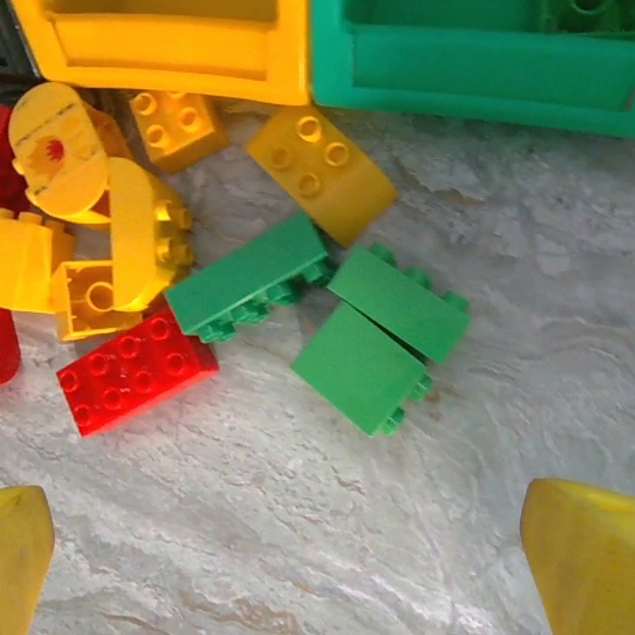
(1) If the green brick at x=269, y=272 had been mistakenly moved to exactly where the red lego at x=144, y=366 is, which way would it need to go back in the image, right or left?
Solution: right
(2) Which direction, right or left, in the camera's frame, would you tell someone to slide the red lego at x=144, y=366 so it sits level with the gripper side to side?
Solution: right
